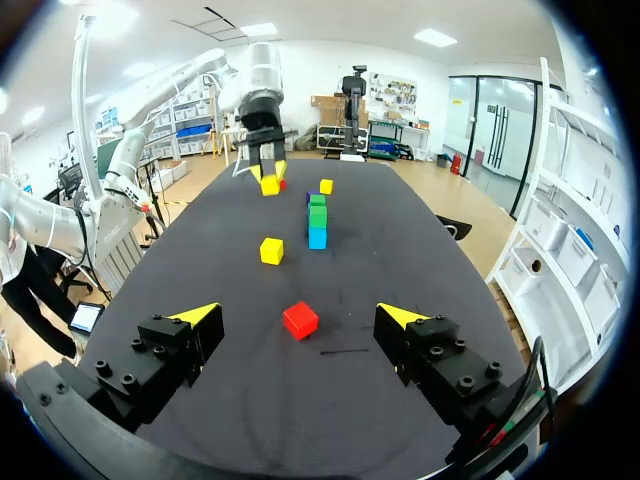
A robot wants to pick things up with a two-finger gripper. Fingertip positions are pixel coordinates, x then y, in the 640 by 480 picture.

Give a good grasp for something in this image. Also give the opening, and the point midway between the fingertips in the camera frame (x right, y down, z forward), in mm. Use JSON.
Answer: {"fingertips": [[282, 309], [321, 341]], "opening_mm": 69, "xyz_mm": [-7, 114, 245]}

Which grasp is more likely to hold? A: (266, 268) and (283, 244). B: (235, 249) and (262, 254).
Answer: A

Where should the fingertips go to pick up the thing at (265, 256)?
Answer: [[259, 252], [287, 258]]

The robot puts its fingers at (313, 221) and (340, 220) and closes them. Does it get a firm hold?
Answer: No

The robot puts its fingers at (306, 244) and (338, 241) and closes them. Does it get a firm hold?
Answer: No

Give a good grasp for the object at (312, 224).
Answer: [[304, 219], [329, 220]]

